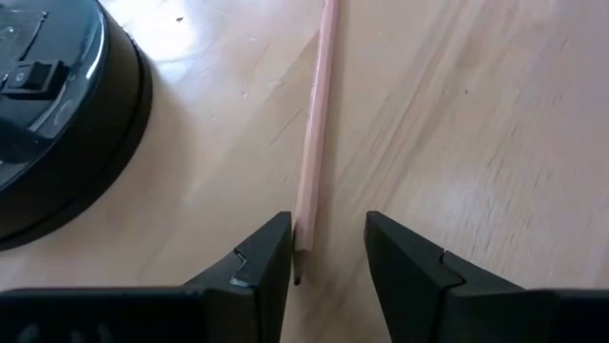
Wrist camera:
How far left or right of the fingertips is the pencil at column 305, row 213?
Best guess: 1.0 cm left.
